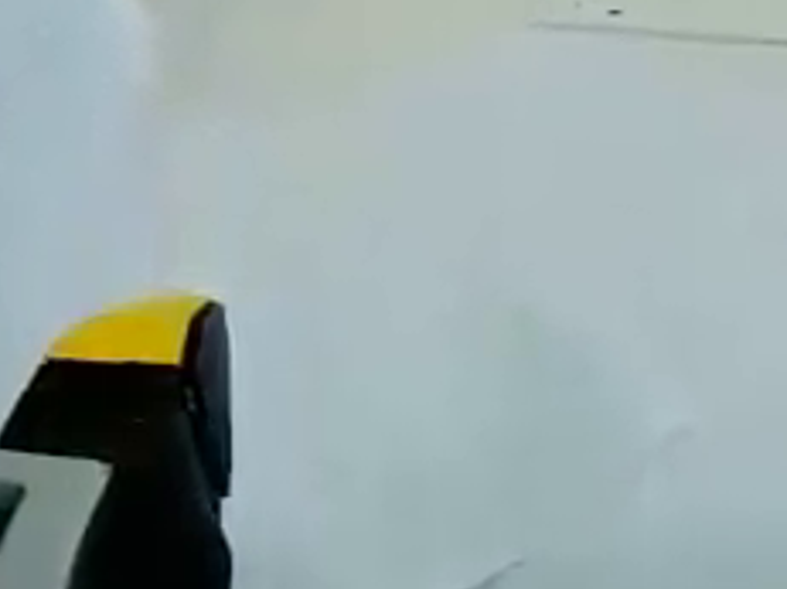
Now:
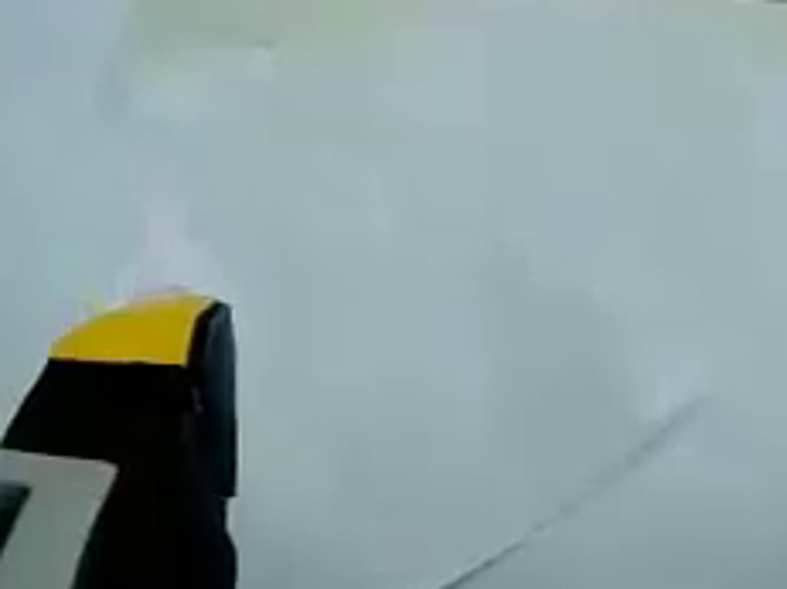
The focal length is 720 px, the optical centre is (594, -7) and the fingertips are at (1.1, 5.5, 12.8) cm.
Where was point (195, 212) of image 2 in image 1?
[210, 260]
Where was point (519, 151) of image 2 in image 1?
[522, 199]
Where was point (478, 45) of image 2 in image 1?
[484, 96]
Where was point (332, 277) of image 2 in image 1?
[341, 319]
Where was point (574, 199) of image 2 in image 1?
[573, 244]
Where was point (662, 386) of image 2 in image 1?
[658, 419]
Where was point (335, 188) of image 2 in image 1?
[345, 237]
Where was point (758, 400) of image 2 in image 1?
[753, 428]
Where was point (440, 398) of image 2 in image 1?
[445, 431]
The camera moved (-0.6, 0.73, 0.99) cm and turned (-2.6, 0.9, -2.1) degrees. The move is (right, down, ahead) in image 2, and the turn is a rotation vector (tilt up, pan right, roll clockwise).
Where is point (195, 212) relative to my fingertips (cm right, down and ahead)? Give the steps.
Match in image 1: (210, 260)
Lens distortion: too large to triangulate
Depth by eye ≈ 21.1 cm
Right of the camera ≈ -13.6 cm
Down from the camera ≈ 7.5 cm
Offset = (right, down, depth) − fingertips = (-13.6, 7.5, 21.1) − (1.1, 5.5, 12.8) = (-14.7, 2.0, 8.3) cm
Between the fingers? no
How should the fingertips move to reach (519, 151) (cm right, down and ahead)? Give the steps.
Match in image 1: (522, 199)
Lens distortion: too large to triangulate
Depth by eye ≈ 25.3 cm
Right of the camera ≈ -2.7 cm
Down from the camera ≈ 5.7 cm
Offset = (right, down, depth) − fingertips = (-2.7, 5.7, 25.3) − (1.1, 5.5, 12.8) = (-3.8, 0.2, 12.5) cm
Between the fingers? no
